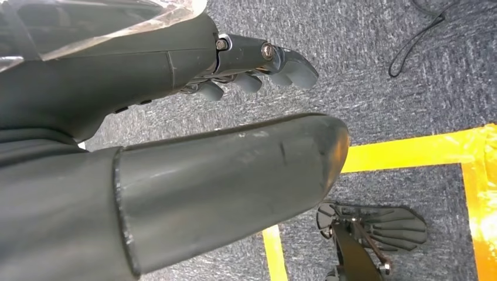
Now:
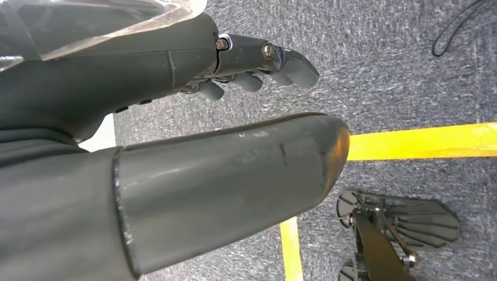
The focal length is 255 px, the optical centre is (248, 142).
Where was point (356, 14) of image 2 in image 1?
[320, 39]
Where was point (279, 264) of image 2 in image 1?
[265, 279]
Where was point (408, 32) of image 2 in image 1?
[367, 55]
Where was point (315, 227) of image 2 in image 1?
[298, 240]
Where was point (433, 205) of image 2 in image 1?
[402, 211]
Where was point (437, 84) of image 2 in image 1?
[396, 101]
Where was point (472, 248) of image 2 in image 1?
[439, 248]
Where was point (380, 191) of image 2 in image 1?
[355, 201]
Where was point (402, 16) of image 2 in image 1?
[361, 40]
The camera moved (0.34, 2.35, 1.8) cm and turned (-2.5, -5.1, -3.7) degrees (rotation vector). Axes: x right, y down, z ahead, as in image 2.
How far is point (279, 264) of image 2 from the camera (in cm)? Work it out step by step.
Match in image 1: (265, 279)
Lens distortion: small
Corrected for the turn = (265, 279) rotated by (2.5, 5.1, 3.7) degrees = (279, 268)
Shift in y = 268 − 264 = 4 px, too small to triangulate
Depth ≈ 77.7 cm
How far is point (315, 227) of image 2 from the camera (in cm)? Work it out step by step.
Match in image 1: (298, 240)
Lens distortion: small
Corrected for the turn = (298, 240) rotated by (2.5, 5.1, 3.7) degrees = (315, 233)
Shift in y = 233 − 227 = 6 px, too small to triangulate
Depth ≈ 68.1 cm
